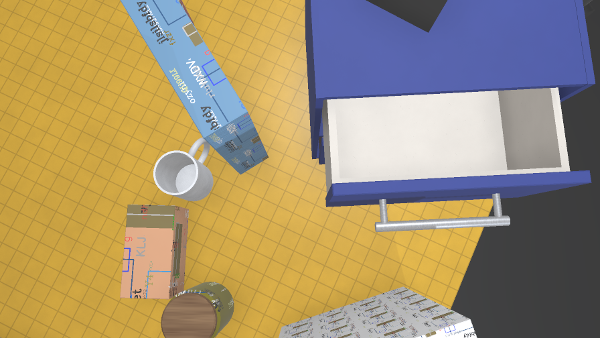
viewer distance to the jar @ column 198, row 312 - 59.5 cm
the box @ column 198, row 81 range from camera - 49.7 cm
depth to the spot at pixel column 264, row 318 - 72.8 cm
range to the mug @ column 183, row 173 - 76.2 cm
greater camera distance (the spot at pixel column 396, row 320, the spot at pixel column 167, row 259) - The spot at pixel column 167, row 259
